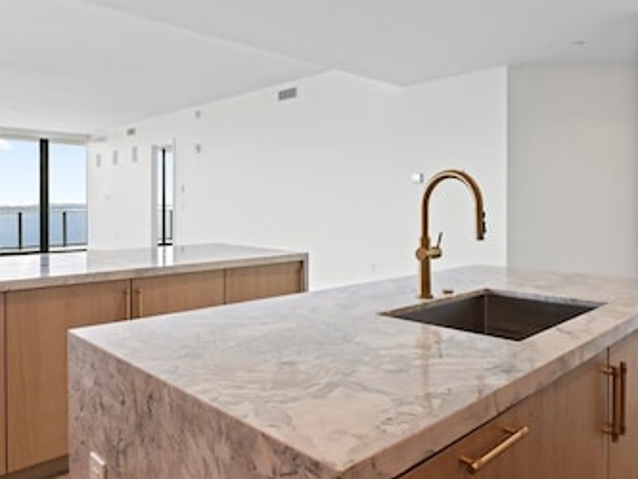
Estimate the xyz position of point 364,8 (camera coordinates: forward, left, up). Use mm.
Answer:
(3500, -292, 1507)

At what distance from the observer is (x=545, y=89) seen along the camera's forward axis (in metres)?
5.20

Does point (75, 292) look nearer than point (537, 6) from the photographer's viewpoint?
Yes

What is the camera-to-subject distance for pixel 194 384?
3.05 feet

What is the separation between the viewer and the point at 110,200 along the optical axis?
10605 mm

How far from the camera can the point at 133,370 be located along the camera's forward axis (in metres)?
1.04

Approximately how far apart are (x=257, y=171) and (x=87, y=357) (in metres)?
6.42

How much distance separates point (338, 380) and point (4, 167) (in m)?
11.1

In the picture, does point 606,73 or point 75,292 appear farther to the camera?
point 606,73

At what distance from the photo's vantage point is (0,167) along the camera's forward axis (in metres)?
10.0

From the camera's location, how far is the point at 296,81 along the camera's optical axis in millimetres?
6876

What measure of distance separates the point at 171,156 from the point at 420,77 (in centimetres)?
539

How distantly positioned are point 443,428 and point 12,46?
547 cm

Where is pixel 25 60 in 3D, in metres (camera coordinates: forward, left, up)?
(5.35, 2.99, 1.83)

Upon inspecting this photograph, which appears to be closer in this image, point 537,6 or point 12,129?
point 537,6

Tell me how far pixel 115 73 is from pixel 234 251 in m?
3.84

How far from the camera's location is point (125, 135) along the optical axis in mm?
10240

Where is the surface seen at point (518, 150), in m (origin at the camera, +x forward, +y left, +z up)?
(5.20, -1.86, 0.85)

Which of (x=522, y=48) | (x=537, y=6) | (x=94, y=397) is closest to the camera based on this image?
(x=94, y=397)

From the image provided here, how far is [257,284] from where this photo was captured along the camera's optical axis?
310 centimetres

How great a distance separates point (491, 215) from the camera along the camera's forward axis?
5322 millimetres

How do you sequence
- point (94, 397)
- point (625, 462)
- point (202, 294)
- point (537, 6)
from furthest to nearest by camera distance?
point (537, 6)
point (202, 294)
point (625, 462)
point (94, 397)

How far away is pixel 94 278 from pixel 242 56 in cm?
374
